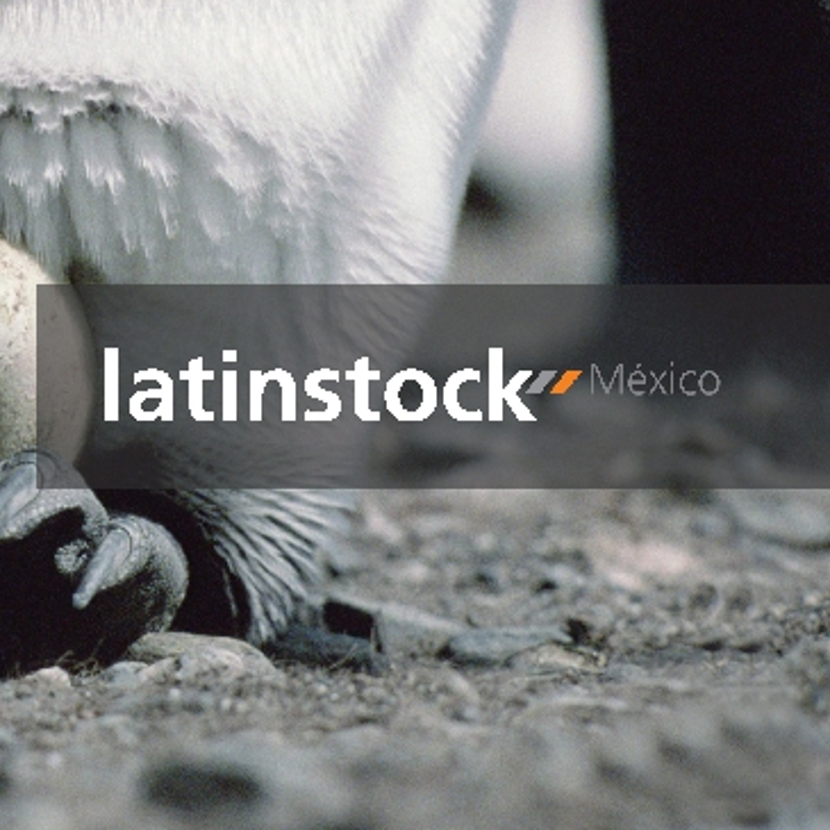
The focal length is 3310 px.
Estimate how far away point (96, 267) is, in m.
0.705
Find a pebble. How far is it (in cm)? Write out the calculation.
Pixel: (198, 656)
Endpoints: (128, 649), (276, 667)
Size in the image = √((276 − 128)² + (667 − 649)²) = 149 px
Physical size ≈ 3.1 cm
Distance = focal length × physical size ÷ size in the image = 3310 × 3.1 ÷ 149 = 68.9 cm
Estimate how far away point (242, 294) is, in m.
0.713
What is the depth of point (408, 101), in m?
0.728
